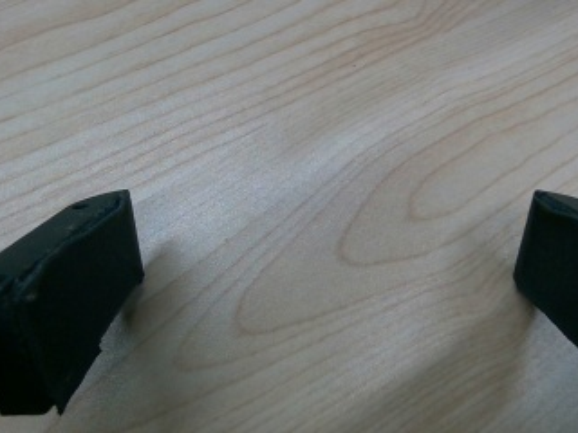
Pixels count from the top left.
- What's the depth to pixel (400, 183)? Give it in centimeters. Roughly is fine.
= 10
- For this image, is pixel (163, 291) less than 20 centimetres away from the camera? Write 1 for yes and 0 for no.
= 1
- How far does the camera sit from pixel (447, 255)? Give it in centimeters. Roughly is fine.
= 10
